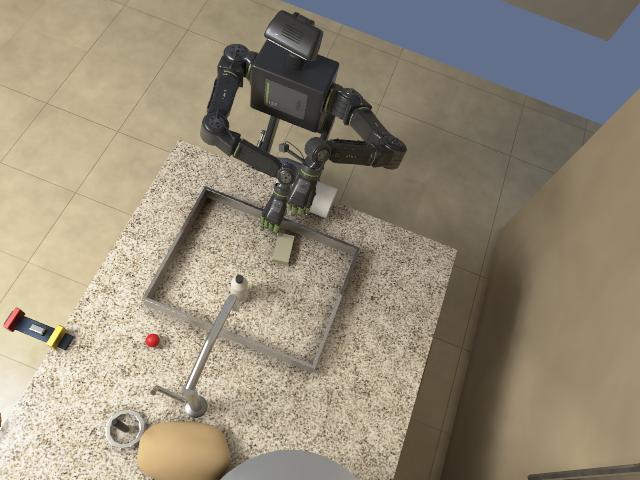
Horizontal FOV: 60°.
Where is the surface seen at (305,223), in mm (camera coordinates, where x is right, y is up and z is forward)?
(-55, 63, 2095)

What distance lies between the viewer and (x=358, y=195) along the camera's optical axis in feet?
10.625

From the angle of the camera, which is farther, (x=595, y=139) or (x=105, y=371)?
(x=595, y=139)

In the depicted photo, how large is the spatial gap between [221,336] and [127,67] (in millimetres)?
2241

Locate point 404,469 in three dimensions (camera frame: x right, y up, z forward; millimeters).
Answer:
(404, -1097, 2624)

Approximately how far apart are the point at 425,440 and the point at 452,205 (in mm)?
1365

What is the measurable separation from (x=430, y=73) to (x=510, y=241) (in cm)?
138.4

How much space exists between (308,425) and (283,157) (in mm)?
1861

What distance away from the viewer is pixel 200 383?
1.792 meters

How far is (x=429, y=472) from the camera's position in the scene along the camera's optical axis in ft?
8.644

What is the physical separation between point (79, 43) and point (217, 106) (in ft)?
6.770

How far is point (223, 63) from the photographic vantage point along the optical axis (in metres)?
1.961

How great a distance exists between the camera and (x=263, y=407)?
178.8cm

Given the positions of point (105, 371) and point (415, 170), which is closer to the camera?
point (105, 371)

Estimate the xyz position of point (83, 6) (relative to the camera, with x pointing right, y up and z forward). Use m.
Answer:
(-1.531, 1.511, 3.554)

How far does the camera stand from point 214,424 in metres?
1.745

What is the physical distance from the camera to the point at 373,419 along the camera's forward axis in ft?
5.974

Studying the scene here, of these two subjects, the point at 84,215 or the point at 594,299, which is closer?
the point at 594,299

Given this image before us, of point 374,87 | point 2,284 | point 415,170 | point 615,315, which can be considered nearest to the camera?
point 615,315

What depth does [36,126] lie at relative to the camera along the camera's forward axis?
313.3cm

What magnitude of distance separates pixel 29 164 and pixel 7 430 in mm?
1814

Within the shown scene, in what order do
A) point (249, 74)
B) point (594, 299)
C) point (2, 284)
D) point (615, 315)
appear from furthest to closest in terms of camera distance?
1. point (2, 284)
2. point (249, 74)
3. point (594, 299)
4. point (615, 315)

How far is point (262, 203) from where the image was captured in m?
2.106
